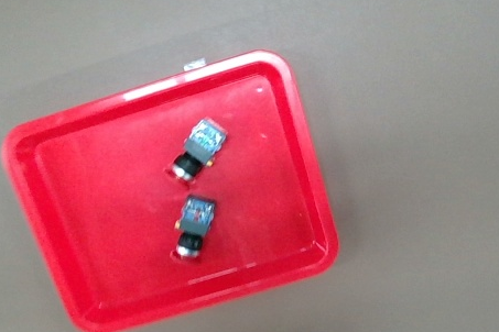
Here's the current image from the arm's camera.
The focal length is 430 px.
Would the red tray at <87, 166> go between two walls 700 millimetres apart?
Yep.
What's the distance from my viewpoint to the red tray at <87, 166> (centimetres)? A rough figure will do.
Around 50 centimetres.
